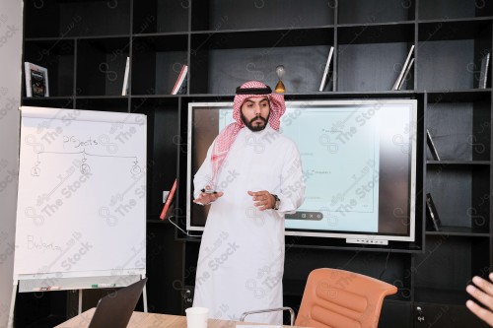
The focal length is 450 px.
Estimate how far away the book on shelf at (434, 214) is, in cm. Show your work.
Opposite edges: (426, 193), (439, 230)
Actual size ≈ 26.5 cm
Size in pixels = √((439 − 426)² + (230 − 193)²) = 39 px
Depth = focal length × actual size ÷ size in pixels = 450 × 26.5 ÷ 39 = 305.8 cm
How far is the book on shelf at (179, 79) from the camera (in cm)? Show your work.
Opposite edges: (187, 65), (174, 95)
Actual size ≈ 24.1 cm
Size in pixels = √((187 − 174)² + (95 − 65)²) = 33 px
Depth = focal length × actual size ÷ size in pixels = 450 × 24.1 ÷ 33 = 328.6 cm
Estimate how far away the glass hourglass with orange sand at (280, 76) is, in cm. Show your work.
Opposite edges: (281, 65), (279, 93)
Actual size ≈ 21.2 cm
Size in pixels = √((281 − 279)² + (93 − 65)²) = 28 px
Depth = focal length × actual size ÷ size in pixels = 450 × 21.2 ÷ 28 = 340.7 cm
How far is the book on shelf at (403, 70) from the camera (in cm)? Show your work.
Opposite edges: (415, 45), (394, 90)
Actual size ≈ 33.9 cm
Size in pixels = √((415 − 394)² + (90 − 45)²) = 50 px
Depth = focal length × actual size ÷ size in pixels = 450 × 33.9 ÷ 50 = 305.1 cm
